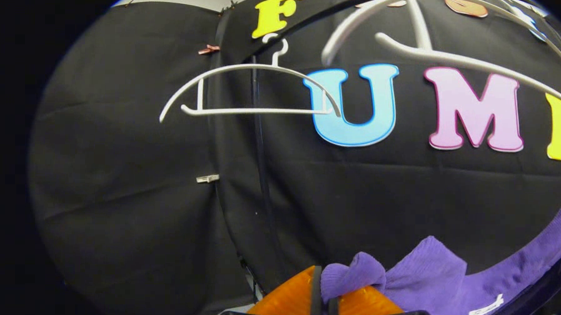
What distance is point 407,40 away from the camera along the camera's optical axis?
440mm

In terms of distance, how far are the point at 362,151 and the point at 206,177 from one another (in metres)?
0.691

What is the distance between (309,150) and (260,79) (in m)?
0.384

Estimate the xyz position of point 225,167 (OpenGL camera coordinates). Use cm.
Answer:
(-26.3, -5.1, -92.2)

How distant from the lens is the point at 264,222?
33.73 inches

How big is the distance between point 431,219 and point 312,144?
1.570 feet

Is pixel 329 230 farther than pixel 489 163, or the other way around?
pixel 329 230

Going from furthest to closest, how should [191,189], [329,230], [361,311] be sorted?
[191,189] > [329,230] > [361,311]

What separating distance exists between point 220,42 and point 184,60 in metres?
0.231

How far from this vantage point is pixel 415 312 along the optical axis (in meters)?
0.052

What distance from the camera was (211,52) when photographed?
2.920 feet

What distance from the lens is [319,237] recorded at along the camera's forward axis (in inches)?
27.42

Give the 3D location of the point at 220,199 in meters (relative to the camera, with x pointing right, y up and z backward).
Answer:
(-0.304, -0.224, -0.942)

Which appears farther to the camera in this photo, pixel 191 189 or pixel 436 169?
pixel 191 189

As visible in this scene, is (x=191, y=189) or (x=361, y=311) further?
(x=191, y=189)

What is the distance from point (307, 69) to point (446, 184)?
635 mm

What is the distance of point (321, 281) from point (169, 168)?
826 millimetres

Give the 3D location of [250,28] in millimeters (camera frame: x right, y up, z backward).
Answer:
(-188, 700, -766)

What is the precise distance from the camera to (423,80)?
42.8 centimetres

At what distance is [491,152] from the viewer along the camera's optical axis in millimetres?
316

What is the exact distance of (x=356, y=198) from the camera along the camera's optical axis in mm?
587

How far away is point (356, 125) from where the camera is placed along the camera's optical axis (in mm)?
558

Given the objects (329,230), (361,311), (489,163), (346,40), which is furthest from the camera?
(329,230)
